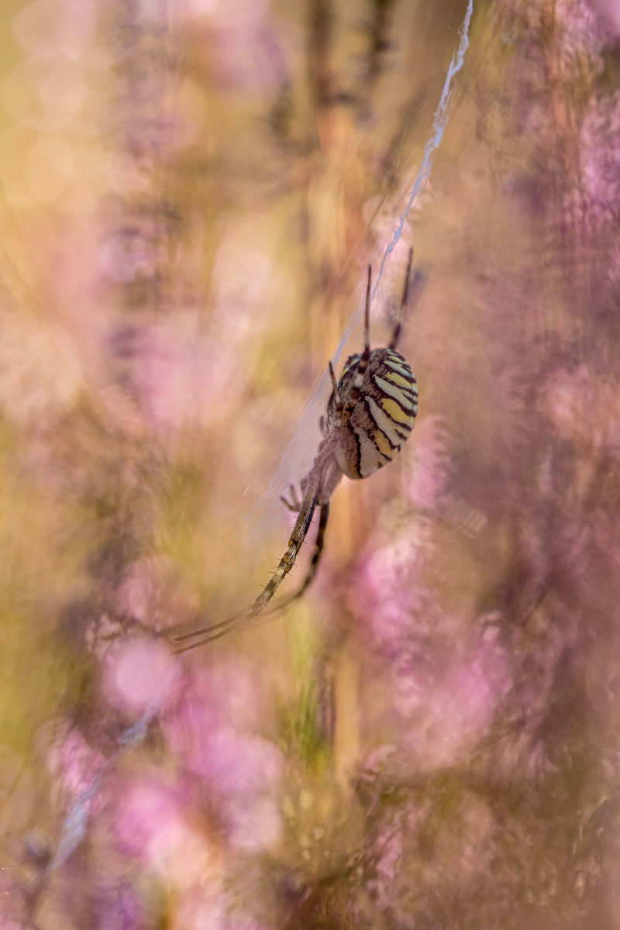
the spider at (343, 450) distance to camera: 7.5cm
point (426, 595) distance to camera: 7.3cm
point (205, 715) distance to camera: 6.7cm
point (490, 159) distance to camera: 7.5cm
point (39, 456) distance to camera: 6.3cm
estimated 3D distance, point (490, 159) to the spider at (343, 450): 3.0cm
